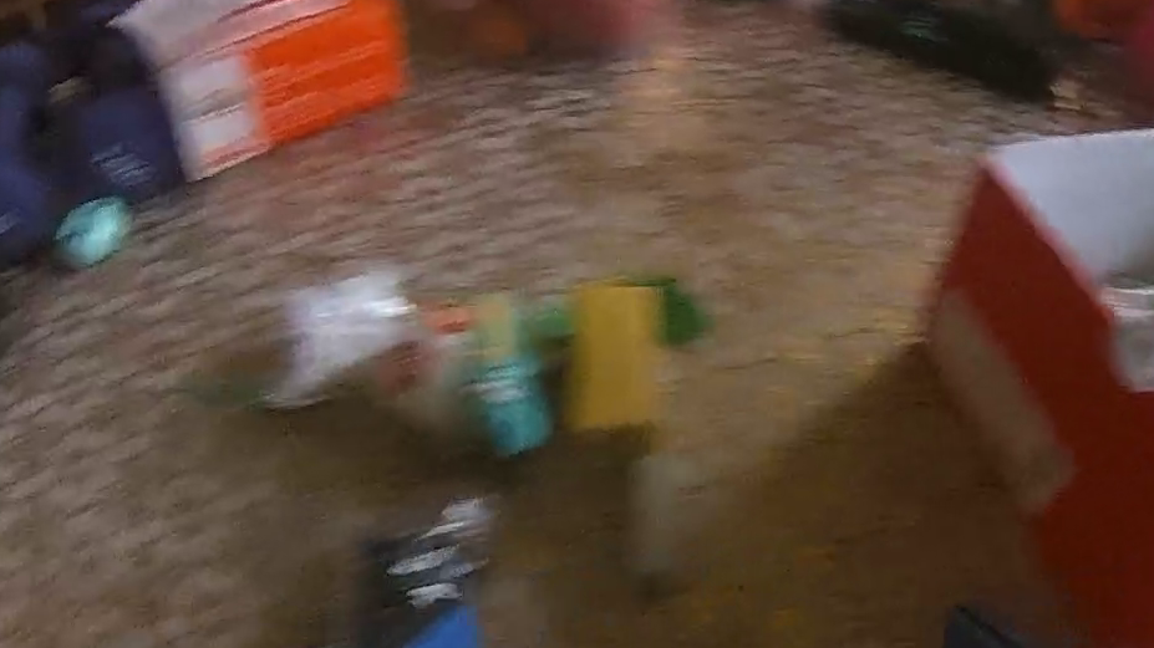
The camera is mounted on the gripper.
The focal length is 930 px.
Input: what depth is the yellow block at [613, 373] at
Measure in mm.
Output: 354 millimeters
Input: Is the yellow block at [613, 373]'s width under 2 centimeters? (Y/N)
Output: N
